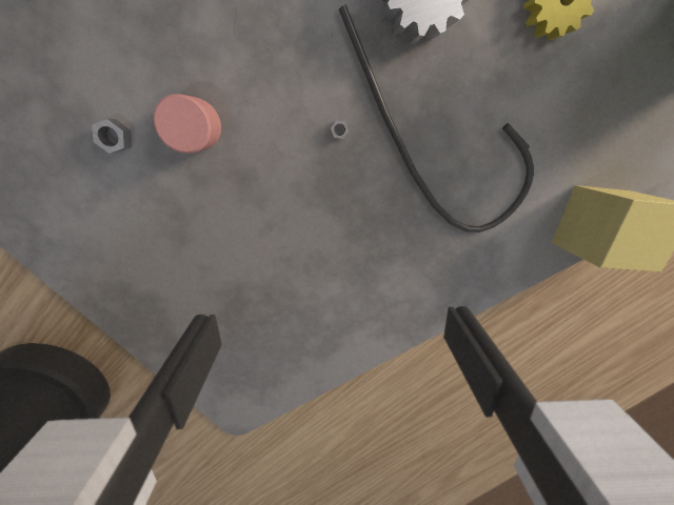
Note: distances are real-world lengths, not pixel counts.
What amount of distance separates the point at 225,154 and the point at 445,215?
14.8 cm

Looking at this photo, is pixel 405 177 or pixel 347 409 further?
pixel 347 409

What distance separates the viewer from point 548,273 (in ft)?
0.778

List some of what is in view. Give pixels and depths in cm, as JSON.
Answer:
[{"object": "nut", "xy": [345, 129], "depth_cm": 18.1}, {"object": "block", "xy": [617, 228], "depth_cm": 17.9}, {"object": "cylinder", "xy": [186, 123], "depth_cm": 15.9}]

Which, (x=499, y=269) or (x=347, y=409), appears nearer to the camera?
(x=499, y=269)

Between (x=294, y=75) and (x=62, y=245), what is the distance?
18.8cm

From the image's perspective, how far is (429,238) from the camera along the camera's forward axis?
0.219 metres

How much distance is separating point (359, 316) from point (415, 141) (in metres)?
0.134

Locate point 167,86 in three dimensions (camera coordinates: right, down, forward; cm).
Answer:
(-9.5, -9.3, 17.1)

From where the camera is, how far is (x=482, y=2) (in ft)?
0.542

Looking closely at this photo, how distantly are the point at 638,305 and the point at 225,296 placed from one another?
13.44 inches

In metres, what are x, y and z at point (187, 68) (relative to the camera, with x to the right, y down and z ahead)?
(-0.082, -0.101, 0.168)

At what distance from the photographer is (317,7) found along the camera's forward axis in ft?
0.529

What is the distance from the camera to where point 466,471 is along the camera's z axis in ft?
1.102

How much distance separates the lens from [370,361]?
26.0cm

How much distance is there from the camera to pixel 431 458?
322 mm

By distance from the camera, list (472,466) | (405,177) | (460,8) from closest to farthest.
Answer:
(460,8)
(405,177)
(472,466)

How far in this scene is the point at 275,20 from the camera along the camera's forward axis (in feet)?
0.532
